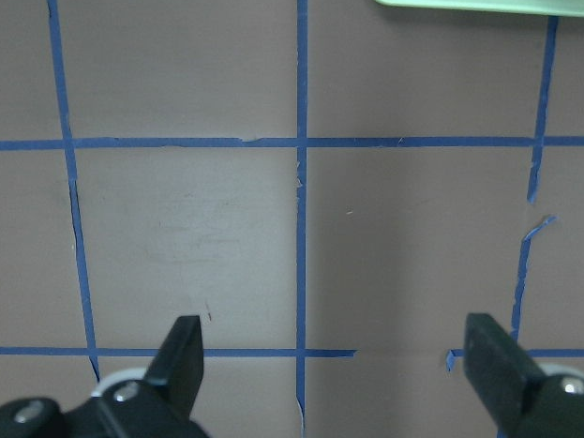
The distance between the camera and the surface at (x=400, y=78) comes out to 43 cm.
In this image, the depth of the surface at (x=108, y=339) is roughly 50 cm.
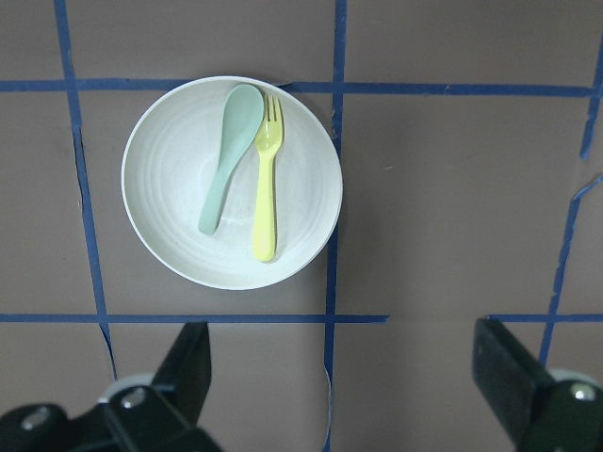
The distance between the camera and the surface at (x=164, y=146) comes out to 41 cm.
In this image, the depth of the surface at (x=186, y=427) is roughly 8 cm.
